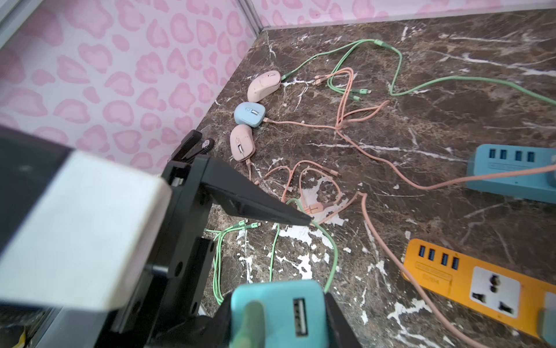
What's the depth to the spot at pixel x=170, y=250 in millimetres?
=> roughly 105 mm
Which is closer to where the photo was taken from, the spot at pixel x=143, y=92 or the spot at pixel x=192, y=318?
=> the spot at pixel x=192, y=318
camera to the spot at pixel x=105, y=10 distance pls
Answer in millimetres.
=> roughly 473 mm
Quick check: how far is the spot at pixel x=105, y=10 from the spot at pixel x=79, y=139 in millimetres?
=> roughly 310 mm
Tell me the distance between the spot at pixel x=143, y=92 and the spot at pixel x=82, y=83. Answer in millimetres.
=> roughly 131 mm
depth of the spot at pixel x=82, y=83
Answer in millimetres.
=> roughly 489 mm
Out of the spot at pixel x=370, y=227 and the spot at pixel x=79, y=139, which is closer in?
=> the spot at pixel x=370, y=227
